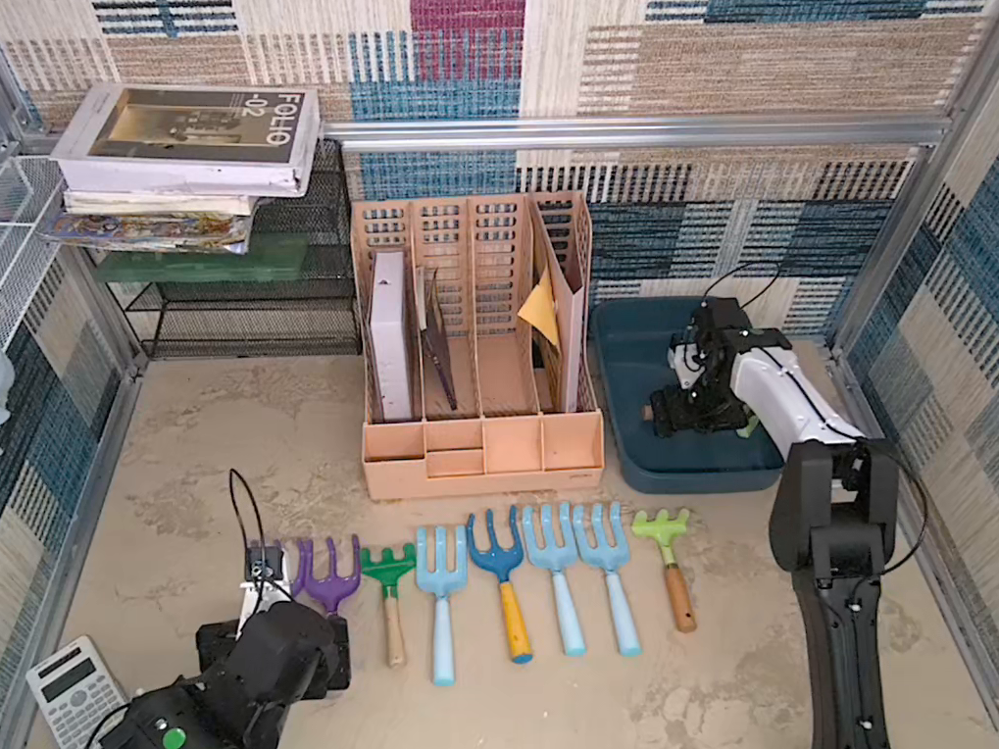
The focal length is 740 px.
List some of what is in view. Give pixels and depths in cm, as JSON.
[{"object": "pink plastic desk organizer", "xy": [461, 324], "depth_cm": 122.3}, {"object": "stack of magazines", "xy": [151, 222], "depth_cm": 83.9}, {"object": "black mesh shelf rack", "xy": [293, 280], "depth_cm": 96.8}, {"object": "green folder on shelf", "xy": [265, 259], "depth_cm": 103.2}, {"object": "white grey book", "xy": [390, 313], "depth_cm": 98.4}, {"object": "white folio book", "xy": [196, 140], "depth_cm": 84.6}]
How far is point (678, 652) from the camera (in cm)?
91.1
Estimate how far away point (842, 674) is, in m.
0.675
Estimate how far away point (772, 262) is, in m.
1.174
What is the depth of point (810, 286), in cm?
120.4
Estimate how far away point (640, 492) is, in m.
1.030
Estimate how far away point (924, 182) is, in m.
1.013
